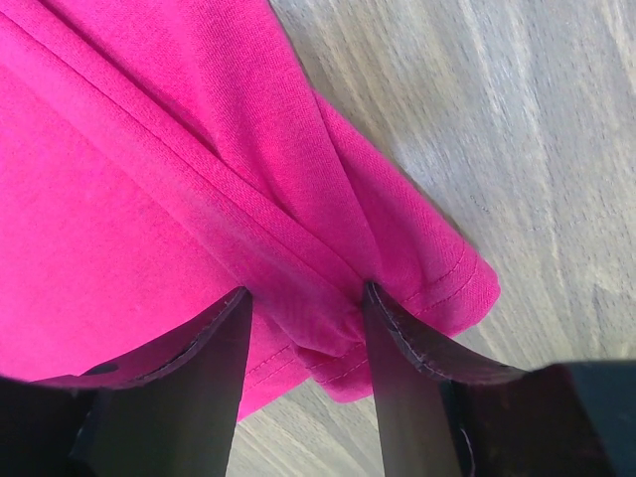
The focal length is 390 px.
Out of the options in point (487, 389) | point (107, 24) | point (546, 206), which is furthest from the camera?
point (546, 206)

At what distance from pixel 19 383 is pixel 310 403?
0.163 m

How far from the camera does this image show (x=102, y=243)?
150 millimetres

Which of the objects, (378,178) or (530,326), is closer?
(378,178)

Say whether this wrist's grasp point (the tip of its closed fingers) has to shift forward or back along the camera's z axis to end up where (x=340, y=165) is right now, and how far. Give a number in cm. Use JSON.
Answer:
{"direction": "back", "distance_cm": 2.2}

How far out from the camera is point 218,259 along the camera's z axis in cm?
14.6

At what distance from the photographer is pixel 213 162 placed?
12.7 centimetres

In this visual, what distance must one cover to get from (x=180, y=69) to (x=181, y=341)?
0.080 meters

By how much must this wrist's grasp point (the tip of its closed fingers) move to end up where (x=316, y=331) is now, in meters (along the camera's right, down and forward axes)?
(0.004, 0.016, 0.004)

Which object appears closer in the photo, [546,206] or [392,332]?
[392,332]

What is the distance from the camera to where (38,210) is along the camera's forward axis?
0.143m

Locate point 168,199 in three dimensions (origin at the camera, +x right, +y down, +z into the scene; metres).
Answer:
(-0.052, -0.015, 0.135)

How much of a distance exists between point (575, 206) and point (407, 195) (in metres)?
0.061

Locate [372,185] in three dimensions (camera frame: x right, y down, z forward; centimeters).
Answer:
(1.7, -1.9, 13.1)

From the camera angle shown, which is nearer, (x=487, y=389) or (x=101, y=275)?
(x=487, y=389)

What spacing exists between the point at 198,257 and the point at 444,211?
9.3 centimetres

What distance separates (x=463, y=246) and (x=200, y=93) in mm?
102

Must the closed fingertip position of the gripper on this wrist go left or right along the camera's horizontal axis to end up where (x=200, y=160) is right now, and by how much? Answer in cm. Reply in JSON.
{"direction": "left", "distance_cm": 3.4}

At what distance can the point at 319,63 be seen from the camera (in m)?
0.116

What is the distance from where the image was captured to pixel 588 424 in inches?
1.18

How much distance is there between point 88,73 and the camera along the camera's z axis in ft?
0.382

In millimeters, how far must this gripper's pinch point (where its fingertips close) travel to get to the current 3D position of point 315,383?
56

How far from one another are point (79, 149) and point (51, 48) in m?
0.031

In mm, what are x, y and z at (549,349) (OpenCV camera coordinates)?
(99, 47, 169)

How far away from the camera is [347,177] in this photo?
13.0 centimetres

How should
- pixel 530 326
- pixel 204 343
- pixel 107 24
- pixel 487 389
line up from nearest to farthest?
pixel 487 389 < pixel 204 343 < pixel 107 24 < pixel 530 326

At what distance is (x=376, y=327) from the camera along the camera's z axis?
113 mm
